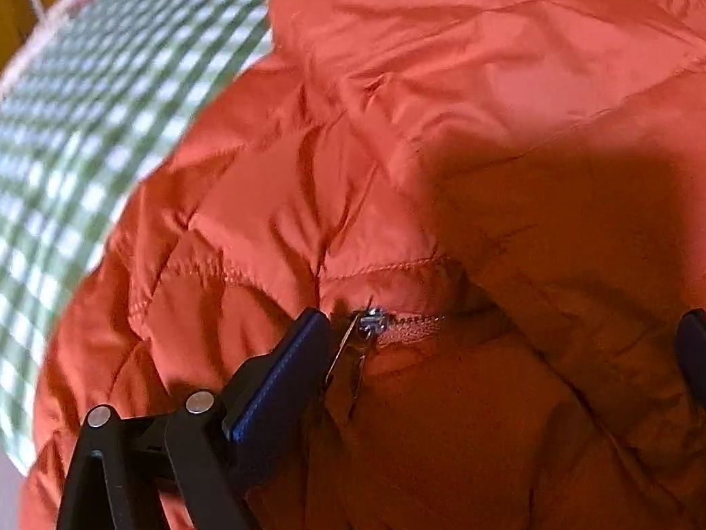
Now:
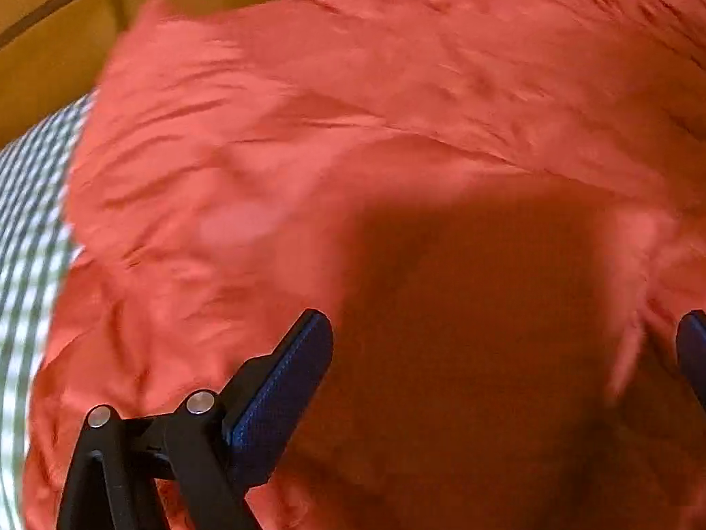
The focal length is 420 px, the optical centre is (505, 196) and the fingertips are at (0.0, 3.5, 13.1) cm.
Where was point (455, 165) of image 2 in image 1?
out of view
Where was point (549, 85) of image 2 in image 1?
out of view
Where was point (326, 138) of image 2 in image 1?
[659, 43]
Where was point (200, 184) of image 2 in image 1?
[497, 30]
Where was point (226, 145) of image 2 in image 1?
[535, 2]
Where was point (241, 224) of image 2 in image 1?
[552, 94]
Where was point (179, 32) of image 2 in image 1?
out of view
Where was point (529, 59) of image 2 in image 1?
out of view
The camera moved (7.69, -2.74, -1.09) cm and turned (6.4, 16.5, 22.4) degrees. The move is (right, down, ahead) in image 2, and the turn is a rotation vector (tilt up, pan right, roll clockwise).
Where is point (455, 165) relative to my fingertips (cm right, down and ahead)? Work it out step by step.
Same point in image 1: out of view, so can't triangulate
Estimated depth ≈ 17.1 cm
Right of the camera = (x − centre x) × depth ÷ focal length = (455 − 505) × 17.1 ÷ 420 = -2.0 cm
Down from the camera = (y − centre y) × depth ÷ focal length = (165 − 196) × 17.1 ÷ 420 = -1.3 cm
Offset = (right, down, depth) − fingertips = (-2.0, -1.3, 17.1) − (0.0, 3.5, 13.1) = (-2.0, -4.8, 4.0) cm
Would closing now pinch that exact spot? no
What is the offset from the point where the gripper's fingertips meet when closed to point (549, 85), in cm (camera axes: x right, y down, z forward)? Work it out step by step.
Same point in image 1: out of view, so can't triangulate
Estimated depth ≈ 26.8 cm
Right of the camera ≈ 2.9 cm
Down from the camera ≈ -7.3 cm
Offset = (right, down, depth) − fingertips = (2.9, -7.3, 26.8) − (0.0, 3.5, 13.1) = (2.9, -10.8, 13.7) cm
Would closing now pinch that exact spot? no
